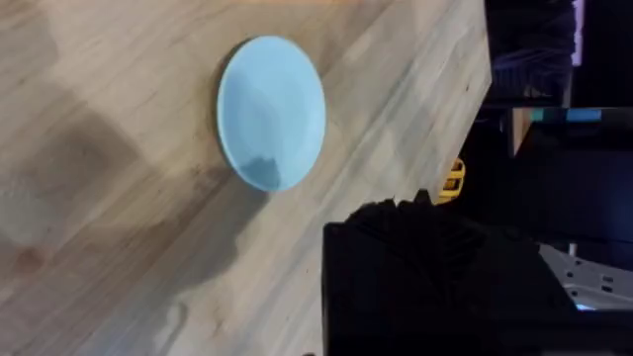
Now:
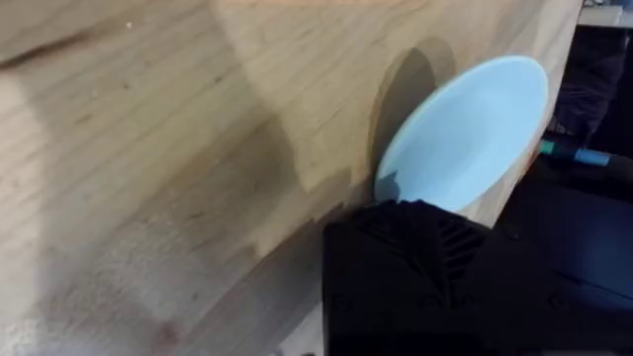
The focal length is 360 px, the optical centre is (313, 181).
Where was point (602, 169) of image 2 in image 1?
[597, 125]
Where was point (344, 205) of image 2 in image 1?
[194, 166]
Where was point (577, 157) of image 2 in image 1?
[568, 118]
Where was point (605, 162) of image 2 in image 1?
[598, 117]
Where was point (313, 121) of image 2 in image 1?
[128, 103]
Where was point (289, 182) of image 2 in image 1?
[119, 148]
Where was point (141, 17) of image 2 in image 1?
out of view
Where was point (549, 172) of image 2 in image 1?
[544, 138]
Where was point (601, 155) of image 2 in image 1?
[592, 111]
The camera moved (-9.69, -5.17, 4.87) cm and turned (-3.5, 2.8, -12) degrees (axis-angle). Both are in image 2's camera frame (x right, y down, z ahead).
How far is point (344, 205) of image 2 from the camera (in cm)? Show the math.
Same point in image 1: (194, 166)
Lens distortion: small
Without the rotation = (194, 166) rotated by (3.5, -2.8, 12) degrees = (182, 117)
Parallax in x = 182 - 344 = -162 px
Pixels from centre = 182 - 313 = -131 px
Depth = (focal length × move right - pixels from centre × move ahead) / parallax = (360 × (-9.69) - (-131) × 4.87) / (-162) = (-3488.4 - (-637.97)) / (-162) = -2850.43 / (-162) = 17.6 cm
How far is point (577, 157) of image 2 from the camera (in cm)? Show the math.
Same point in image 1: (568, 118)
Lens distortion: small
Without the rotation = (568, 118) rotated by (3.5, -2.8, 12) degrees = (554, 149)
Parallax in x = 554 - 577 = -23 px
Pixels from centre = 554 - 313 = 241 px
Depth = (focal length × move right - pixels from centre × move ahead) / parallax = (360 × (-9.69) - 241 × 4.87) / (-23) = (-3488.4 - 1173.67) / (-23) = -4662.07 / (-23) = 202.7 cm
